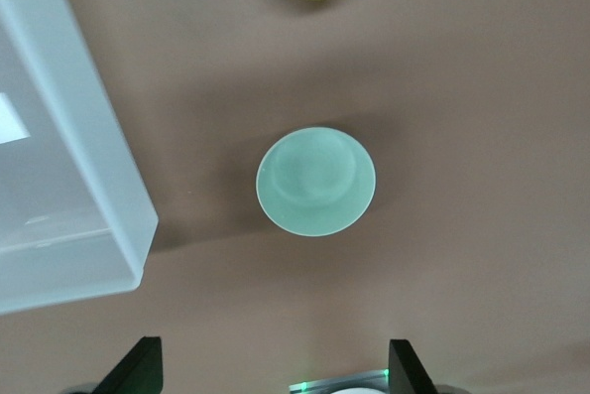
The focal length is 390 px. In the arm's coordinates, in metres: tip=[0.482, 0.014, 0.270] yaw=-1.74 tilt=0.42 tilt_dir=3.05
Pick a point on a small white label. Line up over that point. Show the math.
Small white label: pixel (2, 125)
Going straight down, the gripper lands at: (280, 132)
Error right in the picture ≈ -0.275 m
Error up in the picture ≈ 0.021 m
Picture right, in the arm's axes = (cos(yaw), sin(yaw)) = (cos(-1.74), sin(-1.74)) = (-0.168, -0.986)
Picture up, in the arm's axes = (-sin(yaw), cos(yaw)) = (0.986, -0.168)
Move = error right × picture right + error up × picture up = -0.275 × (-0.168, -0.986) + 0.021 × (0.986, -0.168) = (0.067, 0.268) m
New position = tip + move = (0.482, 0.014) + (0.067, 0.268) = (0.549, 0.282) m
Length of the move = √(0.067² + 0.268²) = 0.276 m
Lined up already (within 0.02 m)? 0.276 ≥ 0.02, so no
